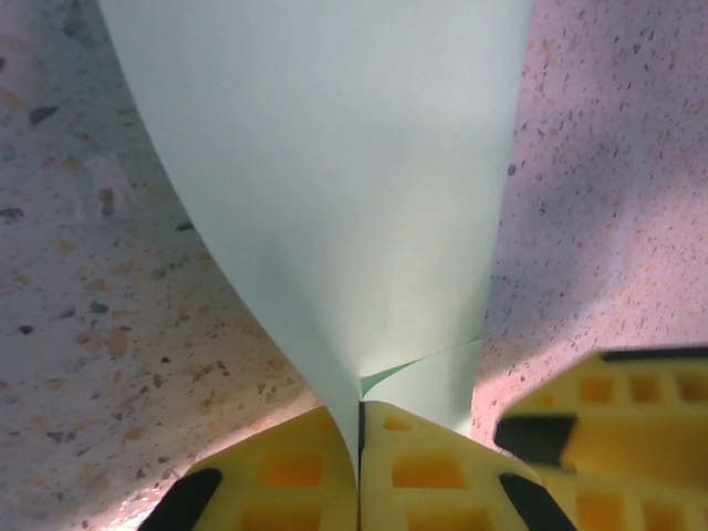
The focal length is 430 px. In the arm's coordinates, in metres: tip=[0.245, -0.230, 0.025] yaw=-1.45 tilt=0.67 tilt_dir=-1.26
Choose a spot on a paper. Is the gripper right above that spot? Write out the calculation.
Paper: at (330, 135)
Where the gripper would land: (319, 386)
Error right in the picture: about 0.004 m
Error up in the picture: about 0.059 m
Picture right, in the arm's axes = (cos(yaw), sin(yaw)) = (cos(-1.45), sin(-1.45)) = (0.121, -0.993)
Picture up, in the arm's axes = (-sin(yaw), cos(yaw)) = (0.993, 0.121)
Move = error right * picture right + error up * picture up = 0.004 * (0.121, -0.993) + 0.059 * (0.993, 0.121) = (0.059, 0.003) m
Goal = tip + move = (0.245, -0.230) + (0.059, 0.003) = (0.304, -0.227) m
Distance to move = sqrt(0.059^2 + 0.003^2) = 0.059 m
Lined up (within 0.02 m)? 0.059 >= 0.02, so no
